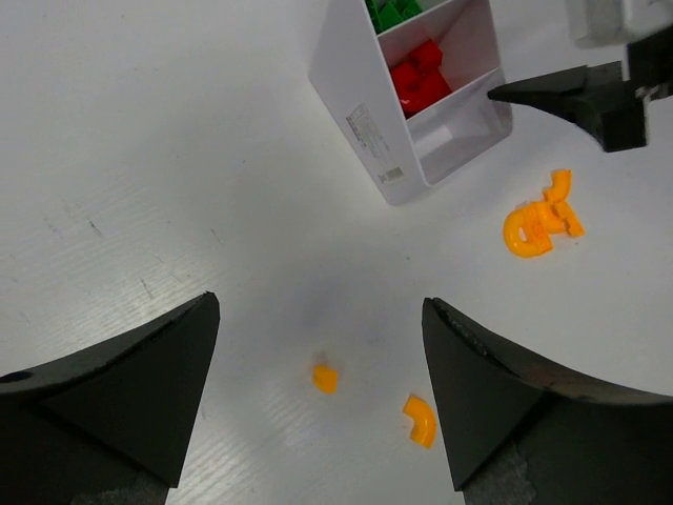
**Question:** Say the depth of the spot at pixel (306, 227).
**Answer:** 0.341 m

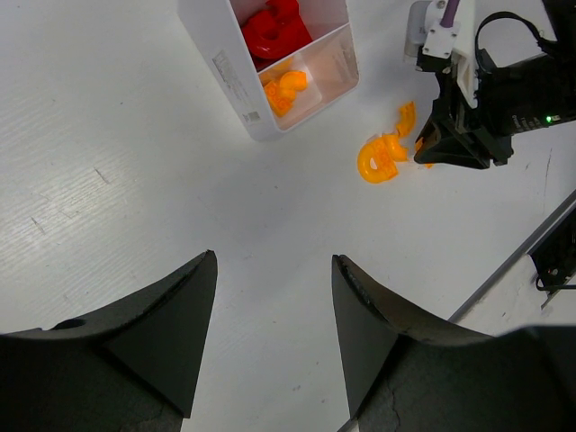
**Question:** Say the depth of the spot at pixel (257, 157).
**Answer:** 0.355 m

